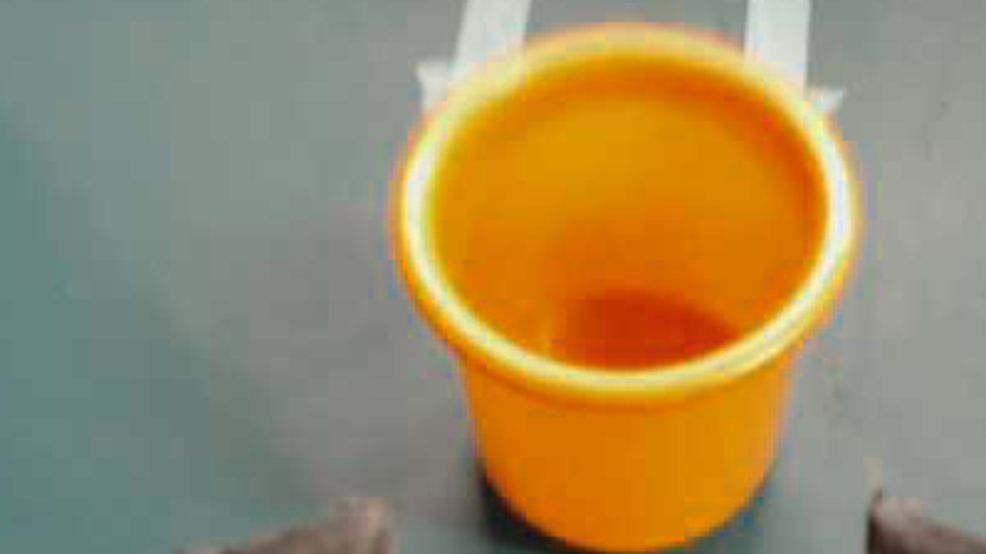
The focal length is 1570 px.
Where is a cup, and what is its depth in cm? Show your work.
Pixel: (626, 213)
Edge pixels: (550, 38), (745, 503)
Apparent size = √((745 - 550)² + (503 - 38)²) = 504 px
Actual size ≈ 7.0 cm
Distance from the camera = focal length × actual size / apparent size = 1570 × 7.0 / 504 = 21.8 cm
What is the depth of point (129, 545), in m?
0.23
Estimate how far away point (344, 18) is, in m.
0.28
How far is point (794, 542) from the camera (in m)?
0.23
